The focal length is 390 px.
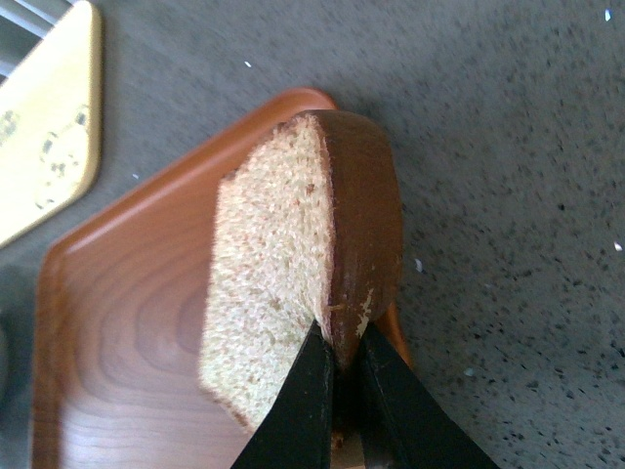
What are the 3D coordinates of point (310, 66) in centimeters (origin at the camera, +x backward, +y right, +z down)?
(-22.6, -0.2, -10.0)

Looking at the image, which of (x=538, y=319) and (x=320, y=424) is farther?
(x=538, y=319)

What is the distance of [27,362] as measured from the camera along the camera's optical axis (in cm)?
34.6

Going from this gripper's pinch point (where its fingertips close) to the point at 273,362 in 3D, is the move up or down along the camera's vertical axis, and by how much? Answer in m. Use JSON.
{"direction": "down", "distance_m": 0.019}

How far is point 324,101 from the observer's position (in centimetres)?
19.9

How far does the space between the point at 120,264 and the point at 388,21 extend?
24.4cm

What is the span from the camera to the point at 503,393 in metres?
0.145

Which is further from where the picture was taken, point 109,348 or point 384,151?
point 109,348

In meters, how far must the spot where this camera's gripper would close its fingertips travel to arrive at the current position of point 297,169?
0.047

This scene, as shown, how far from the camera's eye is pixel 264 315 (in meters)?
0.141

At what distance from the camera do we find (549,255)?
0.144 metres

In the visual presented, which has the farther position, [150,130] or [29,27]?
[29,27]

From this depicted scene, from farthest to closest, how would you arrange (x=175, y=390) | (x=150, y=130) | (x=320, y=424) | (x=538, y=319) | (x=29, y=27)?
(x=29, y=27), (x=150, y=130), (x=175, y=390), (x=538, y=319), (x=320, y=424)

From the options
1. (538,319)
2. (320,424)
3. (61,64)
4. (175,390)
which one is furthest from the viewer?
(61,64)

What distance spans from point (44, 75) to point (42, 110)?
4.9 centimetres

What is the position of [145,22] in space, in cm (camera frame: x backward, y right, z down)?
(-34.5, -15.0, -19.4)

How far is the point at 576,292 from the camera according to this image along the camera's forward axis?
0.138 meters

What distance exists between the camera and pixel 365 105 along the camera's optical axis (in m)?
0.200

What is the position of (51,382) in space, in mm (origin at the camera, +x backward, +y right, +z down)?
(-313, -213, 117)

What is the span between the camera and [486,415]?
0.146 m

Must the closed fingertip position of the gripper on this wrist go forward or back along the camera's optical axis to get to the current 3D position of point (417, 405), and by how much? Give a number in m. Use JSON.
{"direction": "back", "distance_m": 0.032}

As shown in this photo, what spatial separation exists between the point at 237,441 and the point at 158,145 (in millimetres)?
216

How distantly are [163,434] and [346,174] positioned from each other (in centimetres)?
21.7

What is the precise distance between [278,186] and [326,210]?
4.6cm

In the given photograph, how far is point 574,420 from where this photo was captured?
13.2 cm

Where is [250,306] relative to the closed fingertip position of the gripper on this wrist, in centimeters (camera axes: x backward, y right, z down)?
(-5.1, -3.2, 0.4)

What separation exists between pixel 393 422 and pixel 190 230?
21.2 centimetres
